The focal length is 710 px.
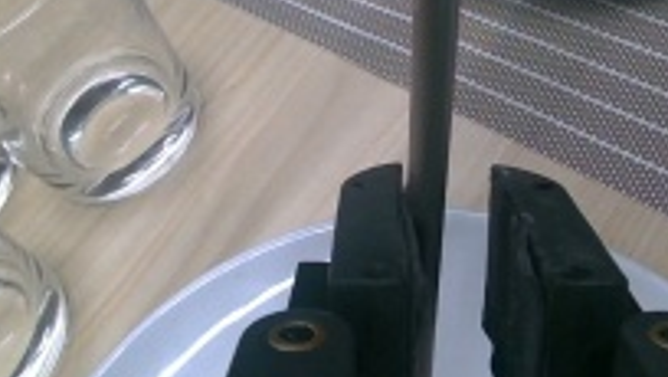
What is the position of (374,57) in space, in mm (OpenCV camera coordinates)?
(16, -47, 258)

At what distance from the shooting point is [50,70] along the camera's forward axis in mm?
204

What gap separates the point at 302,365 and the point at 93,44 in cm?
16.7

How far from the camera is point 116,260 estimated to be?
246 millimetres

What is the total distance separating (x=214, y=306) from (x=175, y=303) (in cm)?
1.1

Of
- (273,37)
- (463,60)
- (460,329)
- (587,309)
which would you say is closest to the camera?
(587,309)

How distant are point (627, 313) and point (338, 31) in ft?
0.69

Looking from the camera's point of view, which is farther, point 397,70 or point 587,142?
point 397,70

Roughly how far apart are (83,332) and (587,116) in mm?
175

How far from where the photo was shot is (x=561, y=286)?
0.238 feet

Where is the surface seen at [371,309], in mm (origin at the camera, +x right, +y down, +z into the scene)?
(4, 13, 76)

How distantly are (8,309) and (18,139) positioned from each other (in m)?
0.05

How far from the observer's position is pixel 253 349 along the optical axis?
7.0 centimetres

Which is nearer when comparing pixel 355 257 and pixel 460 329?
pixel 355 257

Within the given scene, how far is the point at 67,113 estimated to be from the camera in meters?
0.22

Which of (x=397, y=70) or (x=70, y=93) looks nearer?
(x=70, y=93)

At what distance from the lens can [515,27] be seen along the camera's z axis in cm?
24.6

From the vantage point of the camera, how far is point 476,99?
0.23 m

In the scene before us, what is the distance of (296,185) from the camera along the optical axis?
240 millimetres

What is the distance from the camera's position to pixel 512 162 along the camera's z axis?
0.22m

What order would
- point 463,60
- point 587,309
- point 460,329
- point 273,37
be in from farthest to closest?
point 273,37
point 463,60
point 460,329
point 587,309

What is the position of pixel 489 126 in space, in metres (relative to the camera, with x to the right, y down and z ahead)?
(0.051, -0.020, 0.229)

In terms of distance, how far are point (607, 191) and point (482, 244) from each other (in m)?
0.04
